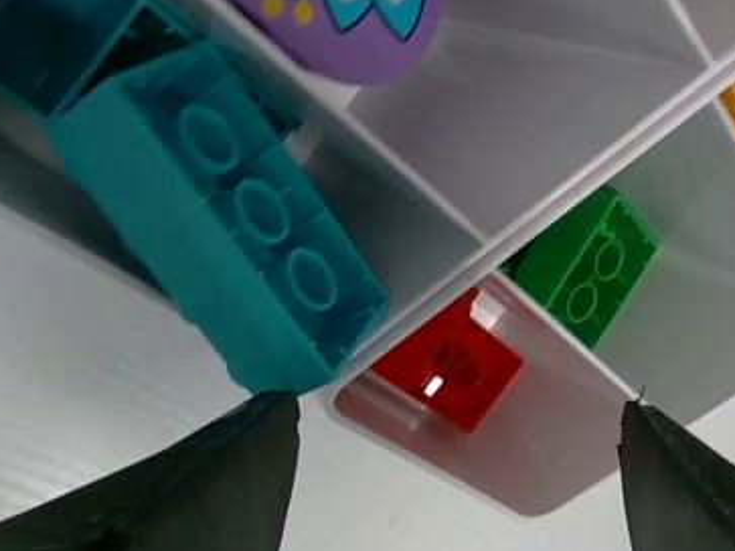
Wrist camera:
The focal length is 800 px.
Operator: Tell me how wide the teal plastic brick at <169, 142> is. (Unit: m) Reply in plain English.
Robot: 0.032 m, roughly.
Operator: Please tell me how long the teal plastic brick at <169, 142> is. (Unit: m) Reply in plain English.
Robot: My estimate is 0.062 m.
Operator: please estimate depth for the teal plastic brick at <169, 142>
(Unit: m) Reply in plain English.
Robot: The teal plastic brick at <169, 142> sits about 0.129 m away.
